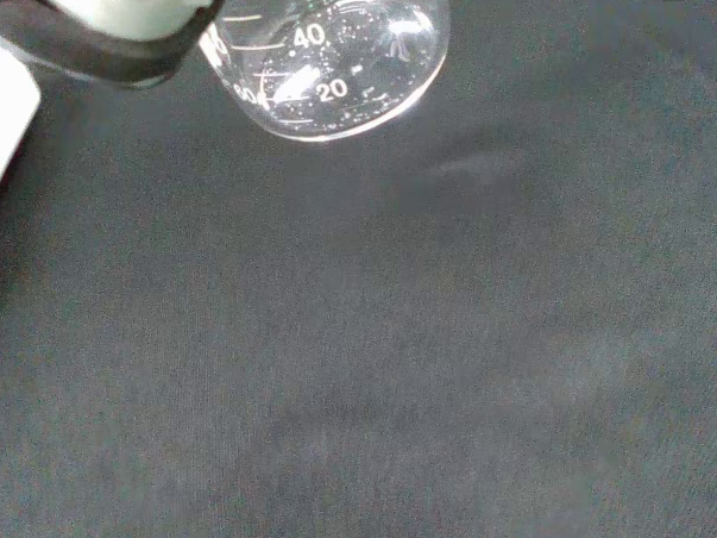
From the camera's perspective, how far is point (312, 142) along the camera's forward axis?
0.268 metres

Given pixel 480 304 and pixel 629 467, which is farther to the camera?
pixel 480 304

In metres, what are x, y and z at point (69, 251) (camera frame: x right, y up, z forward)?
(-0.097, 0.006, 0.248)

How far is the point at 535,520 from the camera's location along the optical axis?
13.3cm

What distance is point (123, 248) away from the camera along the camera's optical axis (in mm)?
241

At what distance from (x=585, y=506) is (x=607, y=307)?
0.053 metres

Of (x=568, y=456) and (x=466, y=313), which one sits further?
(x=466, y=313)

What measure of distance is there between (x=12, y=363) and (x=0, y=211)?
99 mm

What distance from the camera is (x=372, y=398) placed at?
0.541ft

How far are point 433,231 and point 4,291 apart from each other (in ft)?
0.461

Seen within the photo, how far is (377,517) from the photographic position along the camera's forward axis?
0.142m

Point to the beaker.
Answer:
(332, 58)

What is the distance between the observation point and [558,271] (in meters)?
0.182

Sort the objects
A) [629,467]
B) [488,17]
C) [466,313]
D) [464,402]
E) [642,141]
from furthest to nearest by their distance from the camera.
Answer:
[488,17] > [642,141] > [466,313] > [464,402] > [629,467]

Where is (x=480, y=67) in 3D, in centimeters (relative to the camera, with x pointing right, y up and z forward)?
(4.7, 7.8, 28.2)

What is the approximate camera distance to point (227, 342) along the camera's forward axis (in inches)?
7.54

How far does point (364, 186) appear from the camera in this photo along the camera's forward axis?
0.770 feet

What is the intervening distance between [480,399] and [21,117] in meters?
0.267
